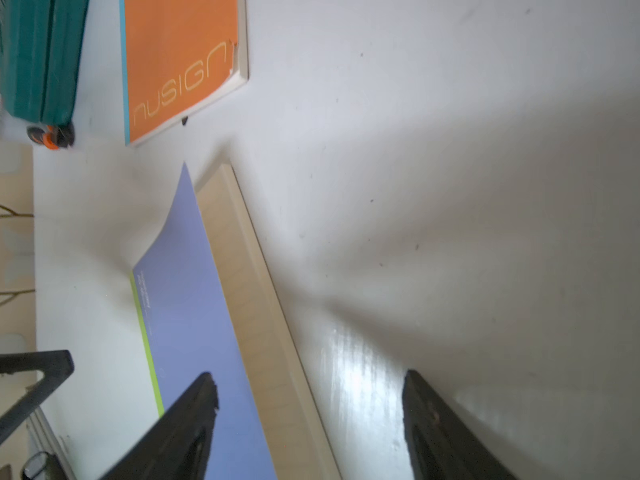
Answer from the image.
- Estimate the camera's range to the spot at pixel column 363, row 209.
[1] 4 inches [2] 8 inches [3] 2 inches [4] 1 inch
- [1]
- camera-to-spot at pixel column 243, row 321 minus camera-to-spot at pixel column 492, row 357?
[1] 1 inch [2] 2 inches
- [2]
- How far is the spot at pixel column 229, row 97 from where the picture was taken?
[1] 3 inches [2] 6 inches
- [2]
- distance from camera to the spot at pixel column 153, row 403?
[1] 13 inches [2] 21 inches [3] 8 inches [4] 5 inches
- [3]
- Does the camera see the spot at pixel column 284, row 442 at a greater distance than the spot at pixel column 361, row 182?
[1] Yes [2] No
- [1]
